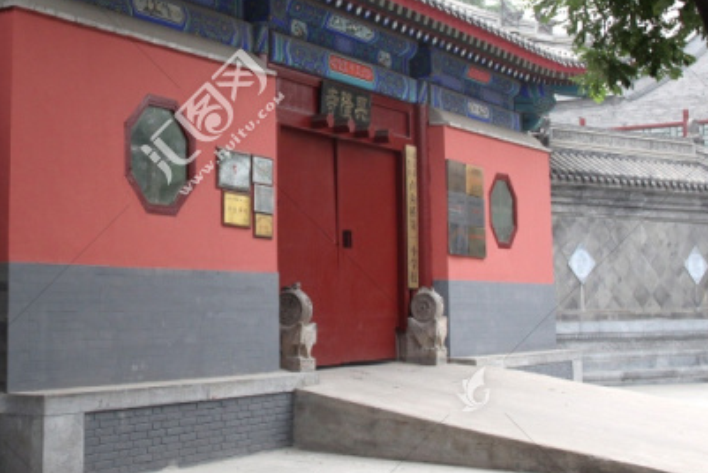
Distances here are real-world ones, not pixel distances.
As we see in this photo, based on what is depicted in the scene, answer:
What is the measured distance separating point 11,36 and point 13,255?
1.39 metres

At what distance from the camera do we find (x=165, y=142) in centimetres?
810

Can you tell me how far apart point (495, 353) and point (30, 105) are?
7.24 metres

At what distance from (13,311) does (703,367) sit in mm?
13151

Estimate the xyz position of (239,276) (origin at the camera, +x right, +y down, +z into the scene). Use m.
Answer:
(-0.89, 0.31, 8.78)

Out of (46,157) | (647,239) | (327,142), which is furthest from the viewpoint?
(647,239)

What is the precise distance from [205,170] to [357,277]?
3.02m

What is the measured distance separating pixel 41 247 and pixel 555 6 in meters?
3.46

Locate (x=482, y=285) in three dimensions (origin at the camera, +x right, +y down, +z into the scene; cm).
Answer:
(138, 51, 1269)

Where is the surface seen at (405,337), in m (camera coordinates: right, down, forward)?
(0.50, 1.01, 11.72)

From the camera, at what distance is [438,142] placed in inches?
476

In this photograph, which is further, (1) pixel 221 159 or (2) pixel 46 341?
(1) pixel 221 159

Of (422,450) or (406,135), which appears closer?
(422,450)

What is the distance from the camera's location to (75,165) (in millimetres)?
7294

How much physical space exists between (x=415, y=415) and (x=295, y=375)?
1.07 m

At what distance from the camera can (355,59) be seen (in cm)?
1083

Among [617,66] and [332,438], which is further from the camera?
[332,438]

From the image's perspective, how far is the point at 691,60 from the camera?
5971mm

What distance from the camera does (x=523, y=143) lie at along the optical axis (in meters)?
13.9

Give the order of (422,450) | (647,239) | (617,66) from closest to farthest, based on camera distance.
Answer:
(617,66)
(422,450)
(647,239)

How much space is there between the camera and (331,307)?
35.0 ft

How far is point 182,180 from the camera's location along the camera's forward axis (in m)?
8.25

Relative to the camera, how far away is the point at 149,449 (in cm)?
766
